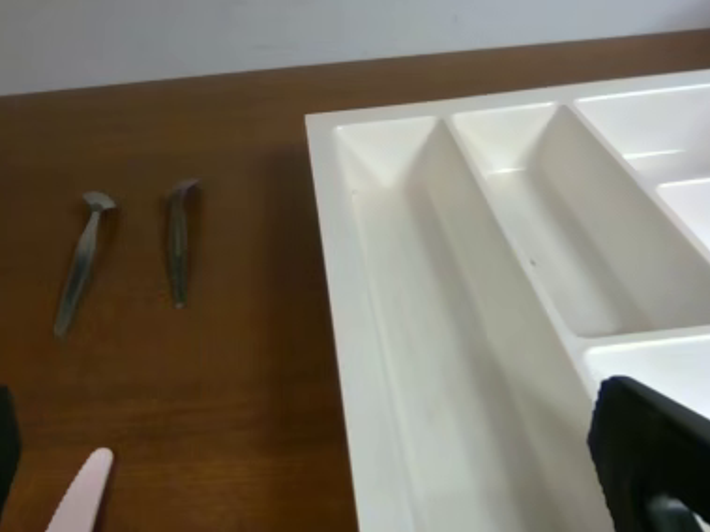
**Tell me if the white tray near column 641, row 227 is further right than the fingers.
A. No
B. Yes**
B

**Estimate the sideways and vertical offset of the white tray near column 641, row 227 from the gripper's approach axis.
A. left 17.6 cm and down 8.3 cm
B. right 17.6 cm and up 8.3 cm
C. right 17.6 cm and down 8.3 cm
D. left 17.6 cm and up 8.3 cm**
C

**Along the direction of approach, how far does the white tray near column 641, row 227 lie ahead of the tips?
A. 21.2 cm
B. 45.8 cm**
A

